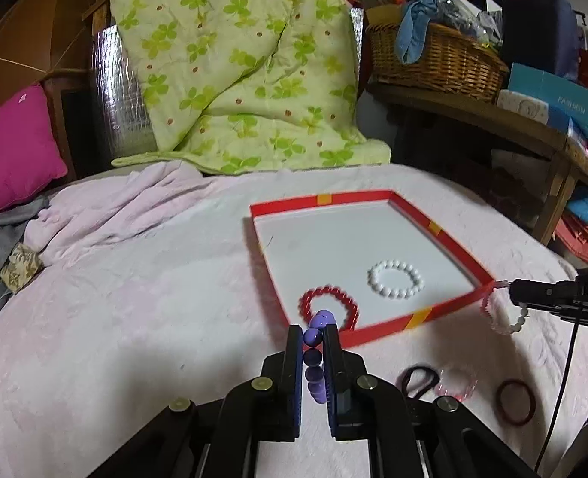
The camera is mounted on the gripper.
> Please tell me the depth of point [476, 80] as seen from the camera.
~53.3 centimetres
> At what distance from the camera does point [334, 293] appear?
~27.5 centimetres
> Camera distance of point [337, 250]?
~34.6 centimetres
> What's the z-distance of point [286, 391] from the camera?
~7.2 centimetres
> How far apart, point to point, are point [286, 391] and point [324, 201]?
~39.0 centimetres
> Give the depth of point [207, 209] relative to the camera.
~48.9 centimetres
